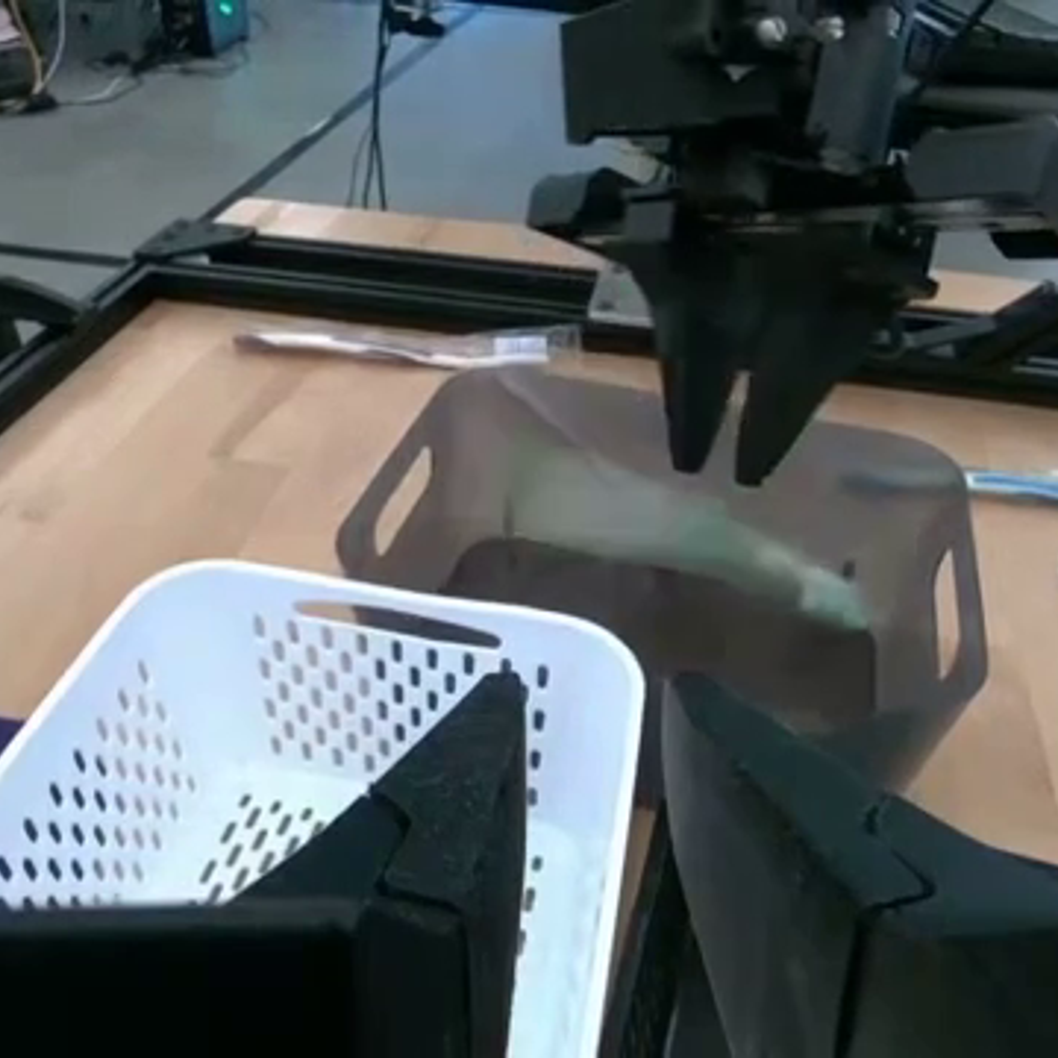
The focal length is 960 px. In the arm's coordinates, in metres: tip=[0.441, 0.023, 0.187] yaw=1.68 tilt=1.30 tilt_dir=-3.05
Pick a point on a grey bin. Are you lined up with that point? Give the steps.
Grey bin: pixel (841, 589)
Where the gripper would land if it went straight down: below the image
Gap right in the image ≈ 0.133 m
Gap up in the image ≈ 0.220 m
Image right, in the arm's axes = (cos(yaw), sin(yaw)) = (cos(1.68), sin(1.68)) = (-0.109, 0.994)
Image up, in the arm's axes = (-sin(yaw), cos(yaw)) = (-0.994, -0.109)
Move = gap right × image right + gap up × image up = 0.133 × (-0.109, 0.994) + 0.220 × (-0.994, -0.109) = (-0.233, 0.108) m
New position = tip + move = (0.441, 0.023) + (-0.233, 0.108) = (0.208, 0.131) m
Distance to move = √((-0.233)² + 0.108²) = 0.257 m
Lined up (within 0.02 m)? 0.257 ≥ 0.02, so no
